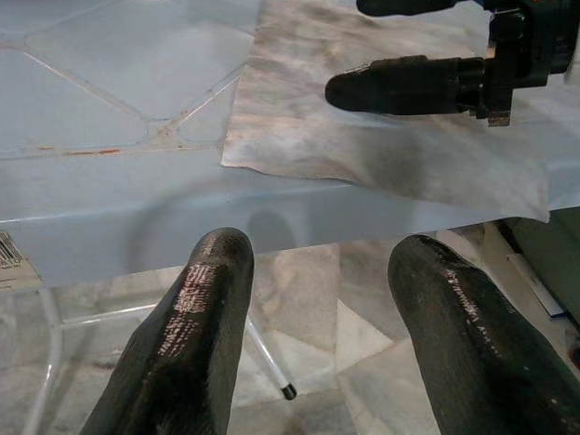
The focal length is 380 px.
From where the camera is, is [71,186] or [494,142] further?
[494,142]

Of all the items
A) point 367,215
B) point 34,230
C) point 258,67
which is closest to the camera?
point 34,230

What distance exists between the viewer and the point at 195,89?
0.206 meters

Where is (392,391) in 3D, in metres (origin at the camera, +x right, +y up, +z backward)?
(0.238, -0.404, -0.865)

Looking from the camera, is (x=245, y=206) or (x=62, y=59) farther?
(x=62, y=59)

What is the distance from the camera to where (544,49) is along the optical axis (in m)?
0.162

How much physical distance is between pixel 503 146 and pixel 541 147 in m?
0.022

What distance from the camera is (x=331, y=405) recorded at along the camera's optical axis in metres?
0.831

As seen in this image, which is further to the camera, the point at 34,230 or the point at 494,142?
the point at 494,142

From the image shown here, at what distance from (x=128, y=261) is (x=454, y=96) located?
0.176 meters

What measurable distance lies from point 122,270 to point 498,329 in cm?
15.8

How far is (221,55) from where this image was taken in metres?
0.243

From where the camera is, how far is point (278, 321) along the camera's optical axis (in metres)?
0.920

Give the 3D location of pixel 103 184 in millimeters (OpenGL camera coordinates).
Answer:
(-75, 13, -152)

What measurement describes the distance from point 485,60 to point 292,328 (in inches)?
32.31

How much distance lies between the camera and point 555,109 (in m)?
0.231

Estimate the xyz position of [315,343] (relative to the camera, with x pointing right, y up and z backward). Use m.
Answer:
(0.061, -0.303, -0.903)

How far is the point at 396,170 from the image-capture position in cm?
17.9

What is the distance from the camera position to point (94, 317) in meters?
0.831

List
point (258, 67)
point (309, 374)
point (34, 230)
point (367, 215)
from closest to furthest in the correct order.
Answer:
point (34, 230) → point (367, 215) → point (258, 67) → point (309, 374)

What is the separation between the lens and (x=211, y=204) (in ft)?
0.523

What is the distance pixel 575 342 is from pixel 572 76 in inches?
44.25

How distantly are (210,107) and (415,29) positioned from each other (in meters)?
0.191
